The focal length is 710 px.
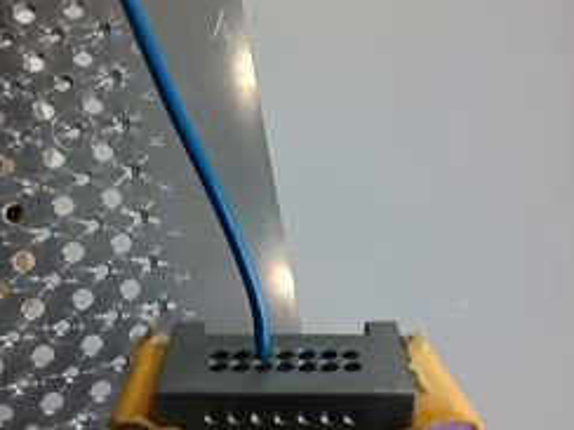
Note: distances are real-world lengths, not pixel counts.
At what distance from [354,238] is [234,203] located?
0.082 metres

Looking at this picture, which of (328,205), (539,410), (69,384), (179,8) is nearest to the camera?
(69,384)

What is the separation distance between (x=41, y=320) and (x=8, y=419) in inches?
1.66

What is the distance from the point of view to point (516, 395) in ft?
1.303

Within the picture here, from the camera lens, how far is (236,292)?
1.030ft

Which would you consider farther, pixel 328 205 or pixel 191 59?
pixel 328 205

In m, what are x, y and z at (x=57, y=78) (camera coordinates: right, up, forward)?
(-0.096, 0.057, 0.299)

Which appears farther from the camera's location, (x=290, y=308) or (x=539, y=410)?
(x=539, y=410)

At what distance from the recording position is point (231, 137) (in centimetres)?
31.8

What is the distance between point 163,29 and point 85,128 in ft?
0.181

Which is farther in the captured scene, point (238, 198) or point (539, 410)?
point (539, 410)

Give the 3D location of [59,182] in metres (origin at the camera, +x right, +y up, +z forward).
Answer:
(-0.095, 0.014, 0.296)

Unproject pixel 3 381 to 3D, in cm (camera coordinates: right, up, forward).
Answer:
(-11.6, -6.8, 28.5)

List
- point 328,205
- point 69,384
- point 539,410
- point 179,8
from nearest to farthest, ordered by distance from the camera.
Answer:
1. point 69,384
2. point 179,8
3. point 328,205
4. point 539,410

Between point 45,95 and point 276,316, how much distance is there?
0.137m

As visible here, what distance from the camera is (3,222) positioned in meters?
0.289

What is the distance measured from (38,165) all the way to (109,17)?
0.229 feet

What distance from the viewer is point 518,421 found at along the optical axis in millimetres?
394

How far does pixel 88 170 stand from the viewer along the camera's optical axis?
299 millimetres

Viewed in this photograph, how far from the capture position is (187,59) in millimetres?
315

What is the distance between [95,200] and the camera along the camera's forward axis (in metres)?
0.299

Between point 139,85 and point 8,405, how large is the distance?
14.5 centimetres

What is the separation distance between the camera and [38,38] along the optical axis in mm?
297
